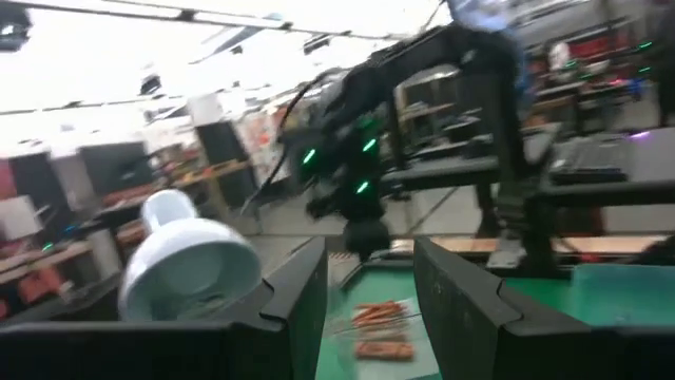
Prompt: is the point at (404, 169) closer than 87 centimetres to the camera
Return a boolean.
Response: false

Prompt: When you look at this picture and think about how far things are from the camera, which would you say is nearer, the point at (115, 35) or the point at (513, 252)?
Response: the point at (513, 252)

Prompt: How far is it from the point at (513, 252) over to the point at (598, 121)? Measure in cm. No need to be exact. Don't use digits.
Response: four hundred seven centimetres

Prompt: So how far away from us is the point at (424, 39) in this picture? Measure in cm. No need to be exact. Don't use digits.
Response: forty-seven centimetres

